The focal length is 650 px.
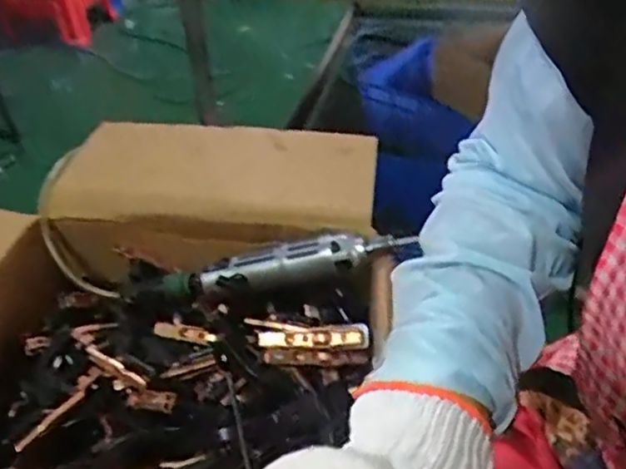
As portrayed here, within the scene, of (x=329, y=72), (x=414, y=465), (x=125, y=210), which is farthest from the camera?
(x=329, y=72)

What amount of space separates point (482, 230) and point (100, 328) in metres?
0.42

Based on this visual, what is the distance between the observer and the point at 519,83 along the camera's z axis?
0.31 meters

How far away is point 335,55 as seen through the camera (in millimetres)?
2067

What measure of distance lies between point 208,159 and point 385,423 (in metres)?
0.53

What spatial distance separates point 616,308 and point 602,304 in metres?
0.01

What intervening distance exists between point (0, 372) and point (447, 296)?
484 mm

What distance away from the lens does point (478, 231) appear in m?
0.33

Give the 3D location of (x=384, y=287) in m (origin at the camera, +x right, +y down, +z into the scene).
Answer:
(0.061, 0.045, 0.559)

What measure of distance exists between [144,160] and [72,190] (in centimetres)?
8.1

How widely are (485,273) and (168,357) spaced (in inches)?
14.91

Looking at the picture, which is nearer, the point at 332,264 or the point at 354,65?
the point at 332,264

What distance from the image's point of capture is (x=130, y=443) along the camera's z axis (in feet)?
1.76

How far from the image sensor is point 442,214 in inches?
13.87

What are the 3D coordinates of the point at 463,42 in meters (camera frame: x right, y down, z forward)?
(0.426, -0.544, 1.848)

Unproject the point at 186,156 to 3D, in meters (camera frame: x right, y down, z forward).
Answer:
(-0.141, -0.087, 0.729)

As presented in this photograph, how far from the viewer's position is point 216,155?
74.9cm

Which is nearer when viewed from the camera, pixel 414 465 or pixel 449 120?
pixel 414 465

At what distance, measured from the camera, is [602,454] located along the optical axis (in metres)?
0.35

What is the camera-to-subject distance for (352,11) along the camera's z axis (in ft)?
7.16

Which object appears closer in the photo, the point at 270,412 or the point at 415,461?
the point at 415,461

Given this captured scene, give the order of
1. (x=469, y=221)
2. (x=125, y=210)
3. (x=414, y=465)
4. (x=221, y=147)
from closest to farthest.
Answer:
(x=414, y=465) < (x=469, y=221) < (x=125, y=210) < (x=221, y=147)

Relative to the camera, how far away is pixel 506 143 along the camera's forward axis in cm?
33.1
